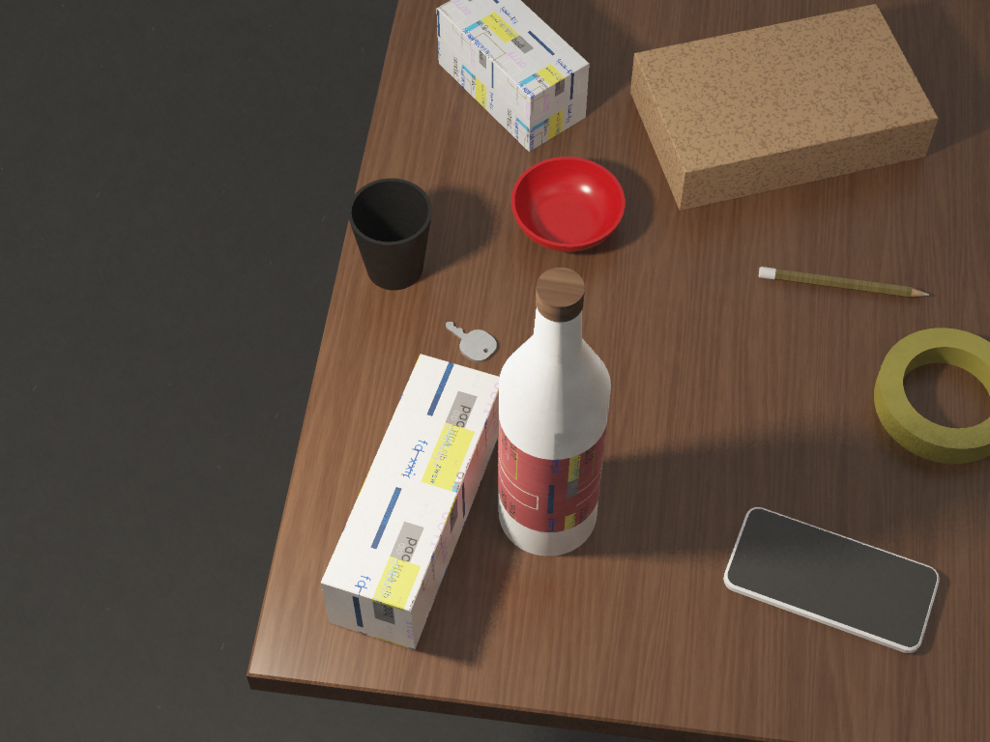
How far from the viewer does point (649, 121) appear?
147.3 centimetres

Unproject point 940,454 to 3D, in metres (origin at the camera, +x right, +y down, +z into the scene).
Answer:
(0.347, 0.065, 1.300)

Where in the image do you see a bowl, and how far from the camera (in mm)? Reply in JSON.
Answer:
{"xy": [567, 203], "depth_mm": 1442}

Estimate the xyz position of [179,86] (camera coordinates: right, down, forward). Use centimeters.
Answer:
(-45.6, -41.1, 240.5)

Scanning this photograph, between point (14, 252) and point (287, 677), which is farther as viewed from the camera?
point (14, 252)

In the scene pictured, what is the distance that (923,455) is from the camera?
1.309 metres

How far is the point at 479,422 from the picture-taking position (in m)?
1.246

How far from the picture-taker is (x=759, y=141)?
1.416 m

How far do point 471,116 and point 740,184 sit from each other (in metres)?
0.251

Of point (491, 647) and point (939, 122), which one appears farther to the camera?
point (939, 122)

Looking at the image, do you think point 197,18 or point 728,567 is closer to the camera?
point 728,567

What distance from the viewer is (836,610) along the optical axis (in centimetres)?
123.3

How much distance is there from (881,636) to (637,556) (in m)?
0.188

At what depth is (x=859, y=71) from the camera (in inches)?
57.40

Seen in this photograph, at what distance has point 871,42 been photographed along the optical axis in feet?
4.843

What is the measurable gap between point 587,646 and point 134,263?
1.203m

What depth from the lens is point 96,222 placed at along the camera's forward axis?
2.273 metres

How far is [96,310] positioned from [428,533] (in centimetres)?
112.5

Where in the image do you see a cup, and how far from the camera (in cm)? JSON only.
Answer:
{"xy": [392, 221], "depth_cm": 139.7}
